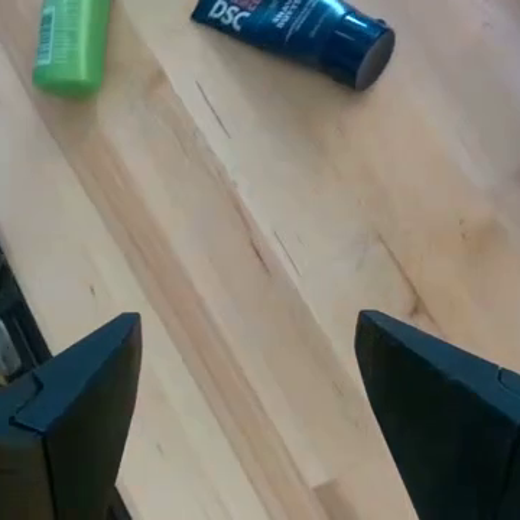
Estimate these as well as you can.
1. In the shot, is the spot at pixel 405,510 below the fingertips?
Yes.
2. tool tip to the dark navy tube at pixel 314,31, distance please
161 mm.
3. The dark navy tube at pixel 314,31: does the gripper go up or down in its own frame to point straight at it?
Up.
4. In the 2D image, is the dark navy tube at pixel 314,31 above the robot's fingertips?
Yes.
